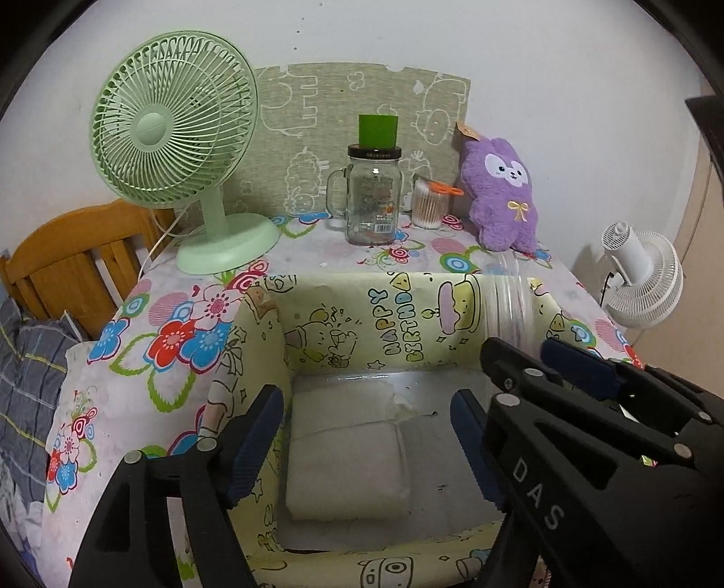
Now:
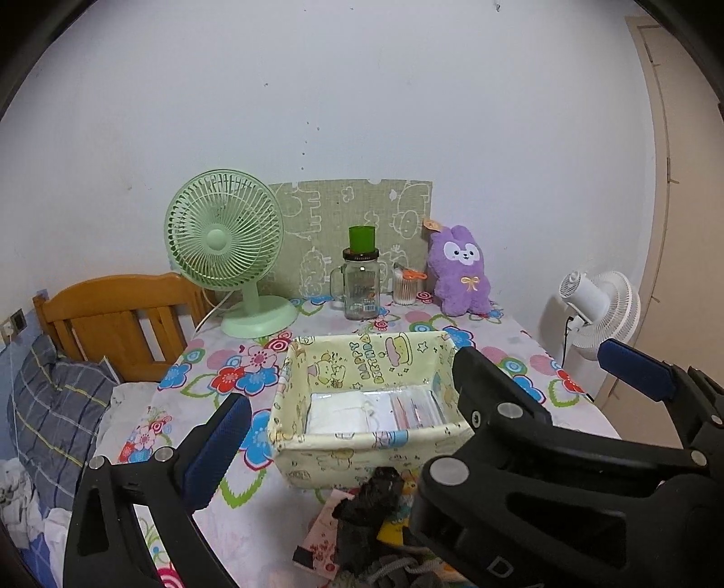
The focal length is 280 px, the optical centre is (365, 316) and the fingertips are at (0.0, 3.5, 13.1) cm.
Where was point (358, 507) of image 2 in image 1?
out of view
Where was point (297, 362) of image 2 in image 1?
[261, 331]
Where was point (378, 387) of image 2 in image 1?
[411, 366]
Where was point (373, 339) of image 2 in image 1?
[415, 284]
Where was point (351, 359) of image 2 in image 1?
[369, 321]
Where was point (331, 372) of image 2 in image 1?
[328, 344]
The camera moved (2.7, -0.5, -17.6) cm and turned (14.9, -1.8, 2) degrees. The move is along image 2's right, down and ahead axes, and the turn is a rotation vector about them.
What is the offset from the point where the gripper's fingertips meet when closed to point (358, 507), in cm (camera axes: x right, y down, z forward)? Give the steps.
Same point in image 1: out of view, so can't triangulate
Estimated depth ~ 18.7 cm
Right of the camera ~ -0.6 cm
Down from the camera ~ 15.5 cm
From the fingertips = (right, down, depth) - fingertips = (-0.6, 15.5, 18.7) - (0.0, 3.5, 13.1) = (-0.6, 12.0, 5.6) cm
Is that point where the fingertips would close? no
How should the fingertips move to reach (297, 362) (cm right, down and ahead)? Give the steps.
Same point in image 1: (261, 331)
Lens distortion: small
With the camera's turn undone = (261, 331) rotated by (-14.9, 1.8, -2) degrees = (268, 410)
Shift in y = 410 - 362 = 48 px
Pixels from centre = 410 - 316 = 94 px
Depth = (focal length * move down - pixels from centre * move ahead) / shift = (280 * (-0.5) - 94 * (-17.6)) / 48 = (-140 - (-1654.4)) / 48 = 1514.4 / 48 = 31.6 cm
Right of the camera ~ -7.8 cm
Down from the camera ~ 5.5 cm
From the fingertips = (right, down, depth) - fingertips = (-7.8, 5.5, 31.6) - (0.0, 3.5, 13.1) = (-7.8, 2.0, 18.5) cm
Is that point where the fingertips would close? no
